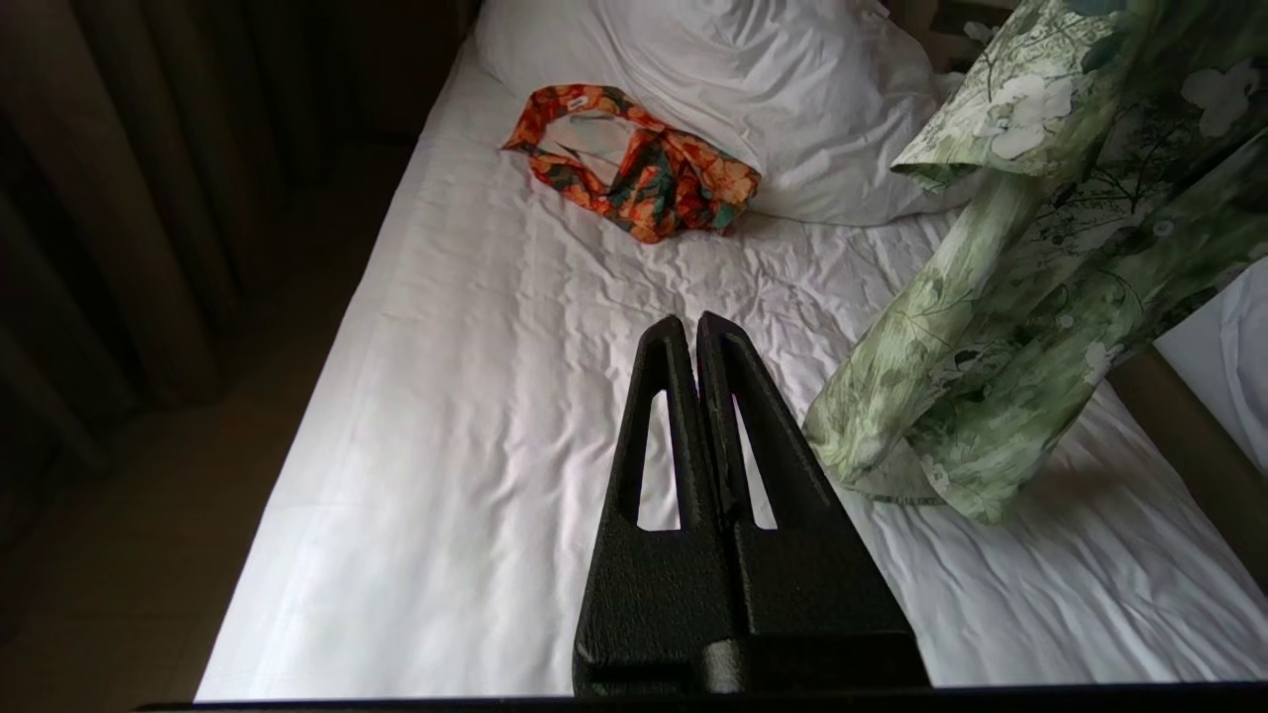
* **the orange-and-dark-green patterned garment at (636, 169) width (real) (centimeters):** 19
